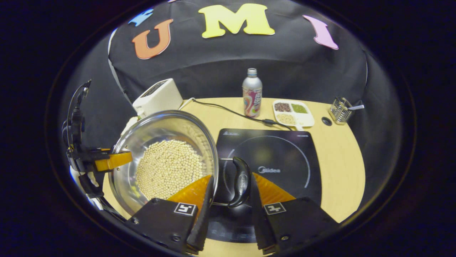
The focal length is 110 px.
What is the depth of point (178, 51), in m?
0.438
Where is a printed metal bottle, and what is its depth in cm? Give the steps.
Pixel: (252, 92)
Edges: (242, 93), (262, 93)
Apparent size = 262 − 242 = 20 px
Actual size ≈ 6.4 cm
Depth = focal length × actual size / apparent size = 110 × 6.4 / 20 = 35.2 cm
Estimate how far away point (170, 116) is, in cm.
22.8
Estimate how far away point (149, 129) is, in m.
0.242
